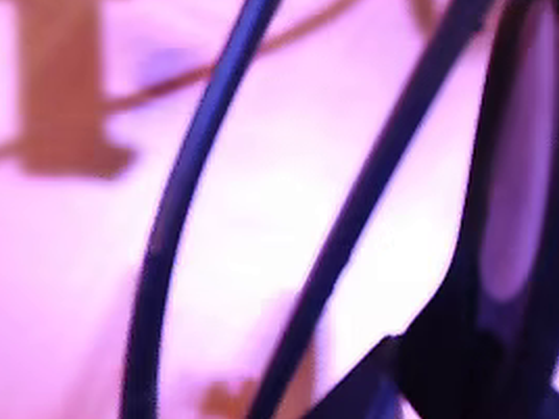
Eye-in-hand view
- The spot at pixel column 5, row 382 is how far from the camera? No need to be exact.
- 18 cm.
- Which one is less deep in the scene, the spot at pixel column 464, row 374 or the spot at pixel column 117, row 276?
- The spot at pixel column 464, row 374.
- Is the spot at pixel column 159, row 403 at less than 30 cm from the camera?
- Yes.
- Camera distance of the spot at pixel column 282, row 51? No need to be exact.
- 22 cm.
- Kindly provide the distance between the spot at pixel column 5, row 382 and the spot at pixel column 326, row 376. No need to be exact.
- 6 cm.
- Quick one: depth of the spot at pixel column 326, row 376? No need to be exact.
- 21 cm.
